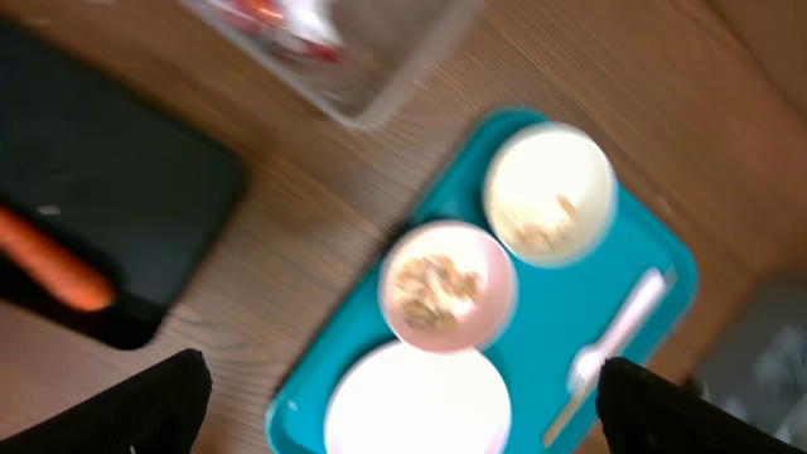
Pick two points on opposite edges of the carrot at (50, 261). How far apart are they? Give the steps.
Actual size ≈ 3.0 cm
Opposite edges: (37, 280), (61, 247)
Apparent size = √((61 − 37)² + (280 − 247)²) = 41 px
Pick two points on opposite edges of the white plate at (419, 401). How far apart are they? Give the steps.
Actual size ≈ 18.3 cm
Opposite edges: (332, 397), (508, 397)
Apparent size = 508 − 332 = 176 px
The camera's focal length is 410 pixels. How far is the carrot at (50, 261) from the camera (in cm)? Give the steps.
Distance from the camera = focal length × actual size / apparent size = 410 × 3.0 / 41 = 30.0 cm
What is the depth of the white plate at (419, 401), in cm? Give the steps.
Distance from the camera = focal length × actual size / apparent size = 410 × 18.3 / 176 = 42.6 cm
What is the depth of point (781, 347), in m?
0.415
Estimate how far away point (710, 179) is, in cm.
44.1
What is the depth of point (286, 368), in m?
0.395
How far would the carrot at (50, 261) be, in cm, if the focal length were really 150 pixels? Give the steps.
Distance from the camera = focal length × actual size / apparent size = 150 × 3.0 / 41 = 11.0 cm
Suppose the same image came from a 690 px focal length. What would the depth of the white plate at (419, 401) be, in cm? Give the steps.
Distance from the camera = focal length × actual size / apparent size = 690 × 18.3 / 176 = 71.7 cm
